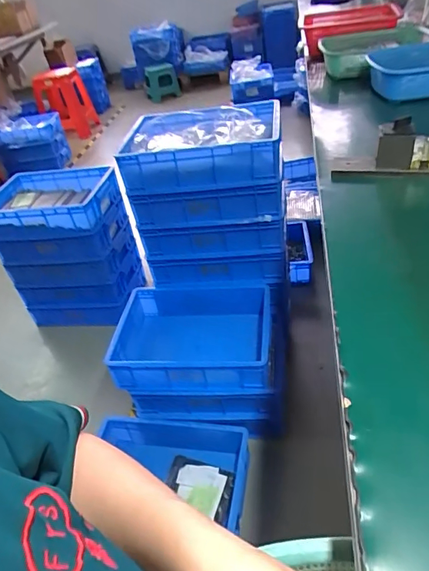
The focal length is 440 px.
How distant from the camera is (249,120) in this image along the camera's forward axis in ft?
3.73

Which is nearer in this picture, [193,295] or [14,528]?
[14,528]

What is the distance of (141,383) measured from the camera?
1127 mm

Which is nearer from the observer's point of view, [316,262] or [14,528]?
[14,528]

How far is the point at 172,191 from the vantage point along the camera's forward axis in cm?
112.3

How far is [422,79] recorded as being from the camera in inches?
37.93

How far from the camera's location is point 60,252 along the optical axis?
1495mm

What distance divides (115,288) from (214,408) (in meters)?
0.61

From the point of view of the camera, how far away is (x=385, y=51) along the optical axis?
1096mm

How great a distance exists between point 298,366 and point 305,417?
0.16m

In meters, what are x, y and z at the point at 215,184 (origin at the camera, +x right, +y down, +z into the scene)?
(0.003, -0.252, 1.102)

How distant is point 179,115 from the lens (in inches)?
48.73

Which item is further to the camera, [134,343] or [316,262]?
[316,262]

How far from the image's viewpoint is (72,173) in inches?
63.15

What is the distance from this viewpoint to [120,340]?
118.8cm

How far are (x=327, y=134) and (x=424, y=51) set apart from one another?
34.9cm

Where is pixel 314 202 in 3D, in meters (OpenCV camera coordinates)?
(0.427, -0.357, 1.895)

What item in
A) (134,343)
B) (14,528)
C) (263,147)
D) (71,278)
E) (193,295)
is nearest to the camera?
(14,528)

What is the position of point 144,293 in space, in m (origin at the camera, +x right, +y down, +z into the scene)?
(-0.206, 0.024, 1.307)

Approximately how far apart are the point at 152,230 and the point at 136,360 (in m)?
0.35

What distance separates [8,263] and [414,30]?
4.709ft

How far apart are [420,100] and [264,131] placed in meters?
0.35

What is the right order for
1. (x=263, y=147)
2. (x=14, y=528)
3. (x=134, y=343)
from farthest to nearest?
(x=134, y=343) > (x=263, y=147) > (x=14, y=528)
